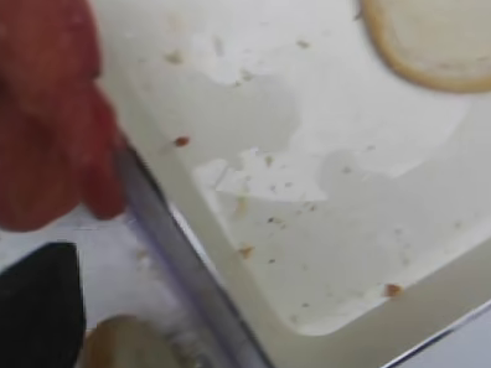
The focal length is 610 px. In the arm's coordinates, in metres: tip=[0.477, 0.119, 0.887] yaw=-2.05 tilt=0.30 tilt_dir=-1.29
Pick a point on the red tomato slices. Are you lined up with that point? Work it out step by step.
Red tomato slices: pixel (4, 83)
Where the gripper would land: (232, 168)
Offset right in the picture ≈ -0.067 m
Offset up in the picture ≈ 0.036 m
Picture right, in the arm's axes = (cos(yaw), sin(yaw)) = (cos(-2.05), sin(-2.05)) = (-0.461, -0.887)
Picture up, in the arm's axes = (-sin(yaw), cos(yaw)) = (0.887, -0.461)
Move = offset right × picture right + offset up × picture up = -0.067 × (-0.461, -0.887) + 0.036 × (0.887, -0.461) = (0.063, 0.043) m
Goal = tip + move = (0.477, 0.119) + (0.063, 0.043) = (0.540, 0.162) m
Distance to move = √(0.063² + 0.043²) = 0.076 m
Lined up (within 0.02 m)? 0.076 ≥ 0.02, so no
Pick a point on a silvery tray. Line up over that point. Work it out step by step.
Silvery tray: pixel (308, 283)
Where the gripper would land: (232, 168)
Offset right in the picture ≈ 0.028 m
Offset up in the picture ≈ -0.048 m
Picture right, in the arm's axes = (cos(yaw), sin(yaw)) = (cos(-2.05), sin(-2.05)) = (-0.461, -0.887)
Picture up, in the arm's axes = (-sin(yaw), cos(yaw)) = (0.887, -0.461)
Move = offset right × picture right + offset up × picture up = 0.028 × (-0.461, -0.887) + (-0.048) × (0.887, -0.461) = (-0.055, -0.003) m
Goal = tip + move = (0.477, 0.119) + (-0.055, -0.003) = (0.422, 0.116) m
Distance to move = √((-0.055)² + (-0.003)²) = 0.055 m
Lined up to begin with (within 0.02 m)? 0.055 ≥ 0.02, so no
